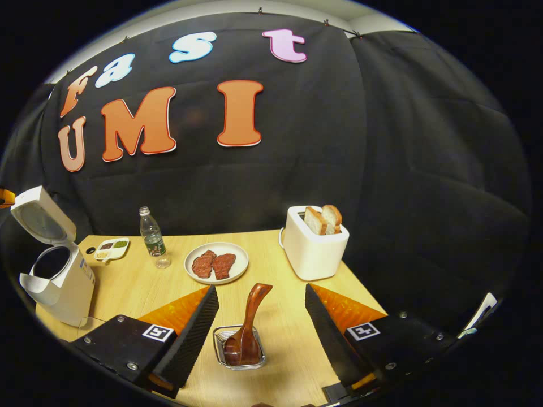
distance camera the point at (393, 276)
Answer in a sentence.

The distance between the lens and the point at (393, 276) is 22.0 inches.

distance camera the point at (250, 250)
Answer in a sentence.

The distance between the lens and the point at (250, 250) is 23.7 inches.

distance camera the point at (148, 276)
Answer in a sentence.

The distance between the lens and the point at (148, 276) is 16.5 inches.

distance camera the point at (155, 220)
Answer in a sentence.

The distance between the lens and the point at (155, 220) is 26.5 inches.

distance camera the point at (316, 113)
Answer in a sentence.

The distance between the lens and the point at (316, 113) is 24.5 inches.

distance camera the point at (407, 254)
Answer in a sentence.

The distance between the lens and the point at (407, 254) is 20.1 inches.

